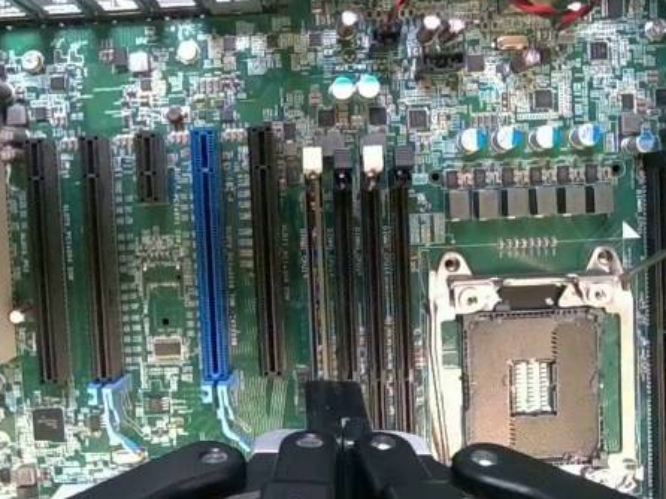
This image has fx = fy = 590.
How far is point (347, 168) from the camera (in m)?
0.198
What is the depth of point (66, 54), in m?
0.218
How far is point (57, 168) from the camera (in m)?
0.219
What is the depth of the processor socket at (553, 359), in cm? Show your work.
True size ≈ 7.1 cm
Opposite edges: (442, 361), (634, 358)
Apparent size = √((634 − 442)² + (361 − 358)²) = 192 px
Depth = focal length × true size ÷ apparent size = 590 × 7.1 ÷ 192 = 21.8 cm
